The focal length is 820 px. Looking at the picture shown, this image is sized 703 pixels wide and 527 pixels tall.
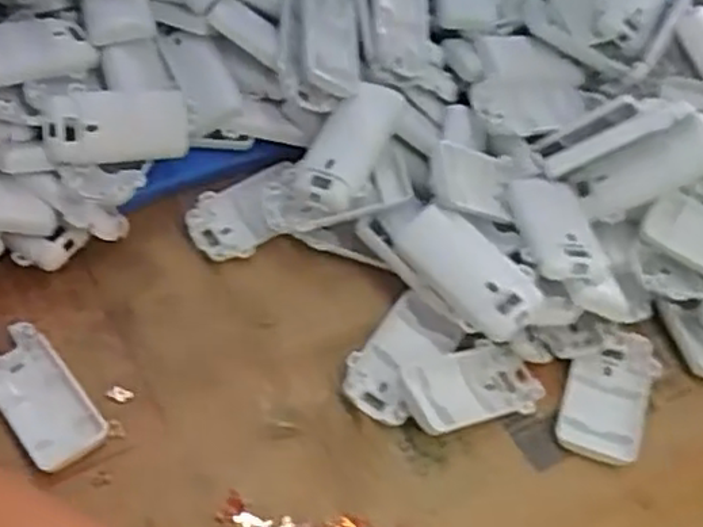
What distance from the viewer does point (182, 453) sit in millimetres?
475

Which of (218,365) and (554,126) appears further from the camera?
(554,126)

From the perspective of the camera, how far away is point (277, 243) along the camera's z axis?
1.875ft

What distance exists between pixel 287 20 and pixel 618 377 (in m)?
0.327

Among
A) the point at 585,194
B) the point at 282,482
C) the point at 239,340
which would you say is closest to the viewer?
the point at 282,482

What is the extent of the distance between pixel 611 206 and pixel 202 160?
10.97 inches

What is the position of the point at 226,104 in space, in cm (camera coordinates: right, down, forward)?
(-8.8, -11.1, 57.4)

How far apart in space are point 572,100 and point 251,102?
0.234 meters

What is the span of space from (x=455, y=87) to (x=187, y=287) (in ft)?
0.803

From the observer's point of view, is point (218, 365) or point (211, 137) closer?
point (218, 365)

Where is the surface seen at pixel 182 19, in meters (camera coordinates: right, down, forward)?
(-0.120, -0.171, 0.574)

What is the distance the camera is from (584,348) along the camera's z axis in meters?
0.555

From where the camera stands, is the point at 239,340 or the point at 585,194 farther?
the point at 585,194

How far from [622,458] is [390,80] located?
0.924 feet

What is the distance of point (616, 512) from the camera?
1.672 feet

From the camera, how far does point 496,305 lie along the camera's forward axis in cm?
50.9

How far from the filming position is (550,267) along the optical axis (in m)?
0.518

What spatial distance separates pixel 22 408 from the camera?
0.469 meters

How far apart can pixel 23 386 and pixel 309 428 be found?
17.7 cm

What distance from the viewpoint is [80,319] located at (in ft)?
1.693

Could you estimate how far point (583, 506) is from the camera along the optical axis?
0.509 meters

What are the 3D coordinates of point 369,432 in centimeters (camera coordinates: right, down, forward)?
(0.9, 10.4, 50.8)

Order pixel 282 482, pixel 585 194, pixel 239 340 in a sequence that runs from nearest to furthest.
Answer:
pixel 282 482, pixel 239 340, pixel 585 194
